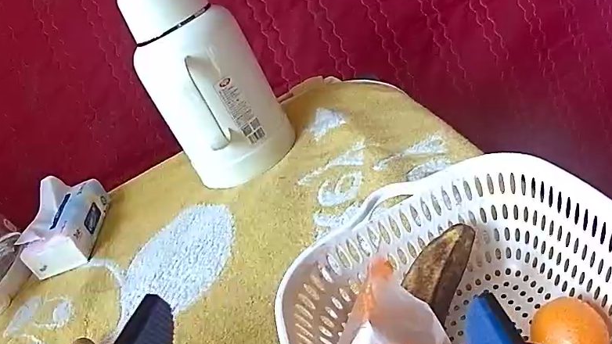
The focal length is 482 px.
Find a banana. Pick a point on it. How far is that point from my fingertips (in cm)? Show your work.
Where the fingertips would meet: pixel (318, 310), depth ~ 12.9 cm
Banana: pixel (442, 264), depth ~ 25.4 cm
Forward = object depth - fingertip depth = 25.4 - 12.9 = 12.5 cm
Right of the fingertips ~ 6.9 cm
Down from the fingertips ~ 1.1 cm
Distance = sqrt(forward**2 + right**2 + down**2) = sqrt(12.5**2 + 6.9**2 + 1.1**2) = 14.3 cm
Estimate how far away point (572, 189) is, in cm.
22.1
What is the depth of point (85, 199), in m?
0.565
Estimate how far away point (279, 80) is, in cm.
91.0
